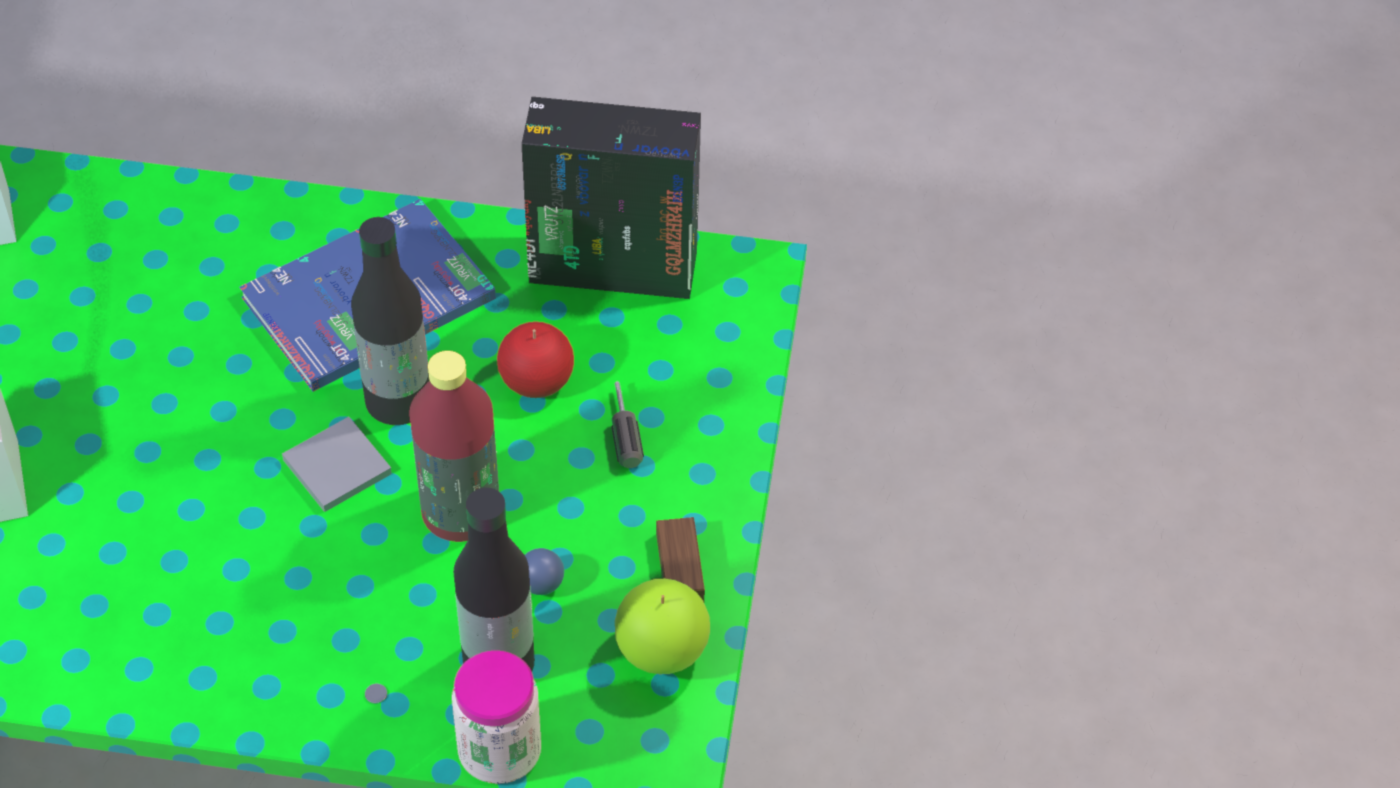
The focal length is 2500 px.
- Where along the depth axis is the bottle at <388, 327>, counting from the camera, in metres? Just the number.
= 2.12
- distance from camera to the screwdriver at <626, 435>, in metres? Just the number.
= 2.20
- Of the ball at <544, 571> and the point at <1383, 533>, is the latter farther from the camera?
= Yep.
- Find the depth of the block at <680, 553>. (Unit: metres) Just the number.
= 2.13
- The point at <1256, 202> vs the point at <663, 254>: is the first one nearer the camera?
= Nope.
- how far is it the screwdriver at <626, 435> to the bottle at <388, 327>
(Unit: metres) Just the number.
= 0.23
